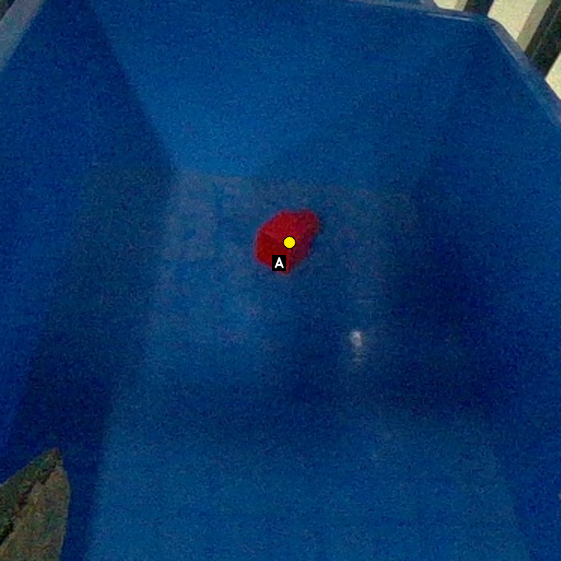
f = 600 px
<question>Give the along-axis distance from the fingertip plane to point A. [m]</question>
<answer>approx. 0.375 metres</answer>
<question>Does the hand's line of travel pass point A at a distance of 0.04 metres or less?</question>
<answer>no</answer>
